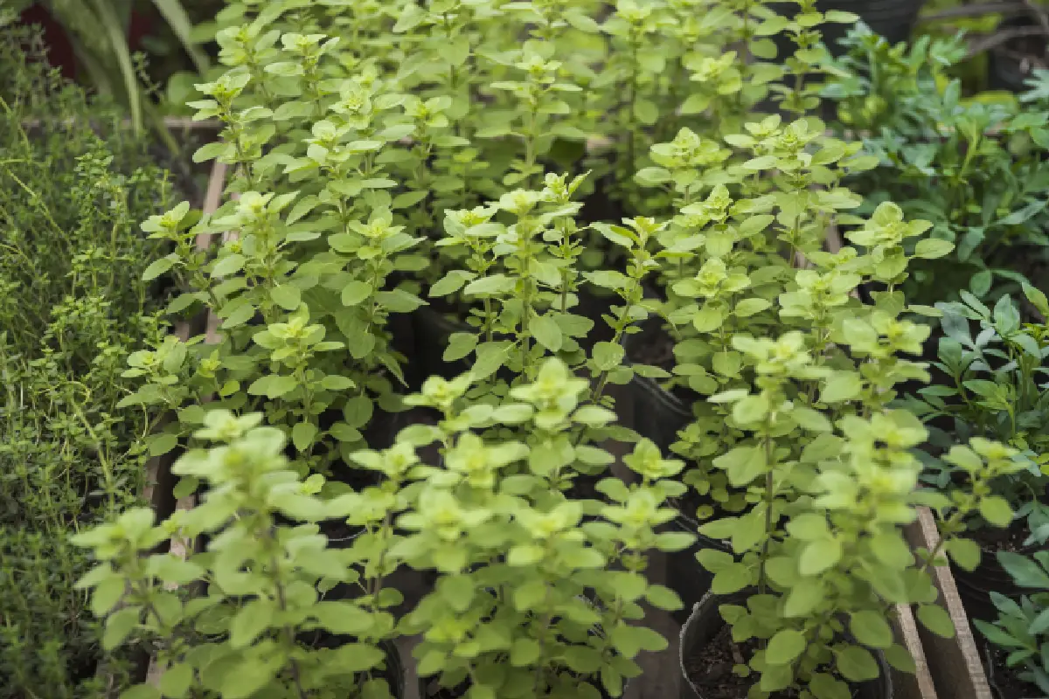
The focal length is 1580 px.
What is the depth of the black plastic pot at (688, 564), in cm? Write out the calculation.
Endpoints: (719, 539), (678, 621)
Physical size: about 6.2 cm
Apparent size = sqrt((719 - 678)^2 + (621 - 539)^2) = 92 px
Distance = focal length * physical size / apparent size = 1580 * 6.2 / 92 = 106.5 cm
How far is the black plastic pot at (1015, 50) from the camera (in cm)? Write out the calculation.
Endpoints: (1018, 17), (1018, 92)
Physical size: about 8.9 cm
Apparent size = 92 - 17 = 75 px
Distance = focal length * physical size / apparent size = 1580 * 8.9 / 75 = 187.5 cm
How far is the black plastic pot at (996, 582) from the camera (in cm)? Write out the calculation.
Endpoints: (952, 563), (974, 618)
Physical size: about 3.9 cm
Apparent size = sqrt((974 - 952)^2 + (618 - 563)^2) = 59 px
Distance = focal length * physical size / apparent size = 1580 * 3.9 / 59 = 104.4 cm
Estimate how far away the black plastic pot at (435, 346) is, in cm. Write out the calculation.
Endpoints: (424, 306), (424, 380)
Physical size: about 5.6 cm
Apparent size = 380 - 306 = 74 px
Distance = focal length * physical size / apparent size = 1580 * 5.6 / 74 = 119.6 cm
